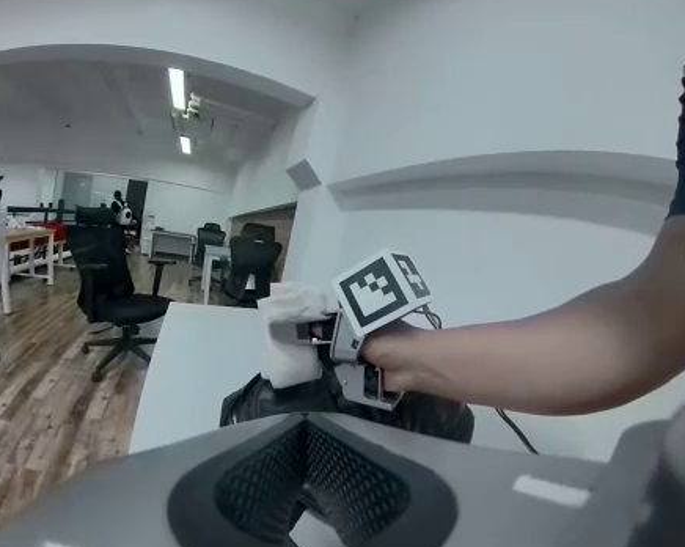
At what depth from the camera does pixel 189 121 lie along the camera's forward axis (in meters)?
3.27

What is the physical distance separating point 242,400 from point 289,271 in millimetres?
1635

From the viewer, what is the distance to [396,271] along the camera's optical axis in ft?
0.73

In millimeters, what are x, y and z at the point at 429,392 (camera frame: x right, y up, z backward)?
(91, -116, -218)

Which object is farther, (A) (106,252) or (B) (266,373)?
(A) (106,252)

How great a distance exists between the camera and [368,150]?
4.299 ft

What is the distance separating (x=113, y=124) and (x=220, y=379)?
682.4 cm

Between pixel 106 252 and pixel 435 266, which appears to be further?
pixel 106 252

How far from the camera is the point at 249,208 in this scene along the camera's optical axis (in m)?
4.02

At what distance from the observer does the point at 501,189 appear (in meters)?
0.86

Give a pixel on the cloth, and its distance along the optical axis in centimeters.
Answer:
(285, 337), 28.8 centimeters

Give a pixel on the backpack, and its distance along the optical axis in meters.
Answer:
[255,404], 0.301 meters

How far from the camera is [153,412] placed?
0.816ft

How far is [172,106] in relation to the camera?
279.2cm

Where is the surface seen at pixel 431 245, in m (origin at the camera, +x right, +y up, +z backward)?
(0.414, 0.131, -1.101)

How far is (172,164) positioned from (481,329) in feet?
21.31

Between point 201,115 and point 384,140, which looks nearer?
point 384,140

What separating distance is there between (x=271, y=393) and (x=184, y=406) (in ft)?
0.48

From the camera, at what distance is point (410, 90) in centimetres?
107.8
